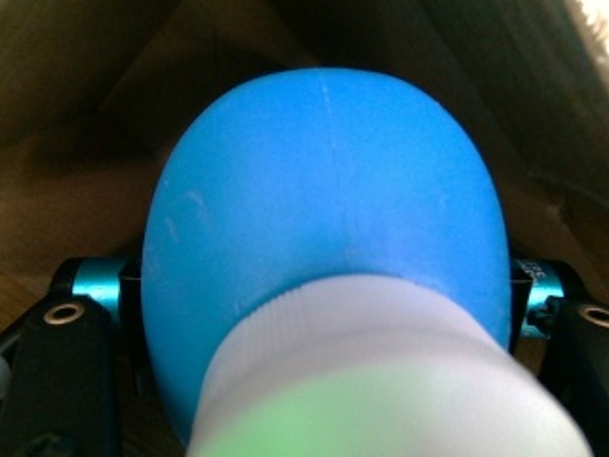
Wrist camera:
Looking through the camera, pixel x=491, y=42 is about 71 mm away.
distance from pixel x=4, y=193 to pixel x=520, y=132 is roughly 115 mm
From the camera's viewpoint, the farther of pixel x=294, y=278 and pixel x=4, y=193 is pixel x=4, y=193.
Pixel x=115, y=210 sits 129 mm from the camera.
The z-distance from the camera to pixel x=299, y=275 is 69 mm.
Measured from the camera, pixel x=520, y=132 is 87 mm away.
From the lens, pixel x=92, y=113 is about 173 mm away.
